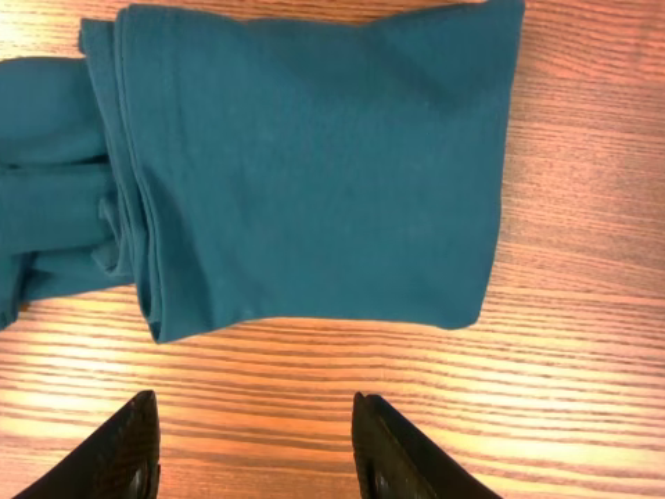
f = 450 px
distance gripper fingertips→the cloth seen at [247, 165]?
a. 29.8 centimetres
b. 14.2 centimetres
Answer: b. 14.2 centimetres
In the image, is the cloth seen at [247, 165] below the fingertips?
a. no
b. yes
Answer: a. no
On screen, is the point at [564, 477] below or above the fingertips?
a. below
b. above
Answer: a. below
